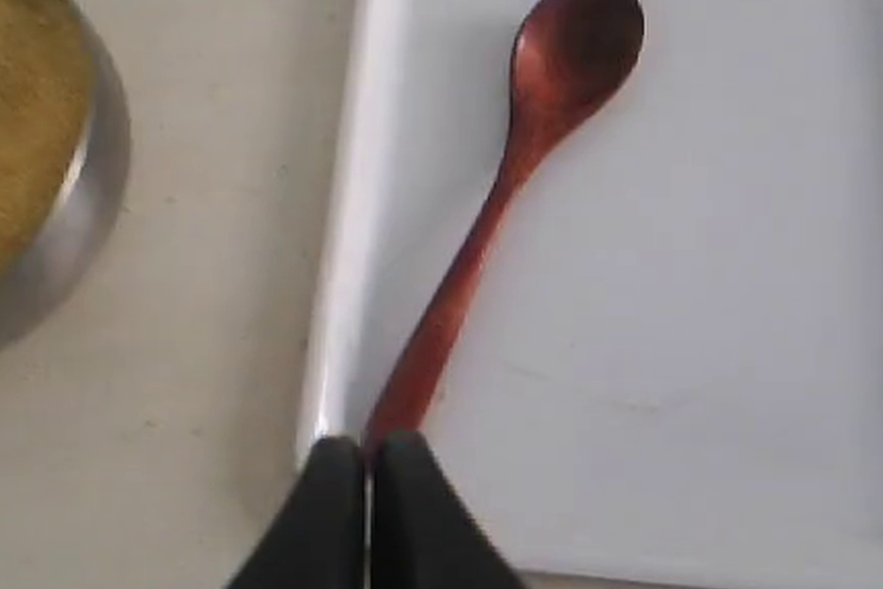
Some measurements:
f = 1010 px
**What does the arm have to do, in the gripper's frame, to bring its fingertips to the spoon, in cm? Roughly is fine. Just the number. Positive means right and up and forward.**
[7, 2, 24]

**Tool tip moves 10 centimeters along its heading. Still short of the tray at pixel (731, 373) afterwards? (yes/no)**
Yes.

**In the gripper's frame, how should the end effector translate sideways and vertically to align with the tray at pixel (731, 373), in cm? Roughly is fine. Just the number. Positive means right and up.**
[11, -7]

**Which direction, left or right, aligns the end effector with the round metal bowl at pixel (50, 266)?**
left

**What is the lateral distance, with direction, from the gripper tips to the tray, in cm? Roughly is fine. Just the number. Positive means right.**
11

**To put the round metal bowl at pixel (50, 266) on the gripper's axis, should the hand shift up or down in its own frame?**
down

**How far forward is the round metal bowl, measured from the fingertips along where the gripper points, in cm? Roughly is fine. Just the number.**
17

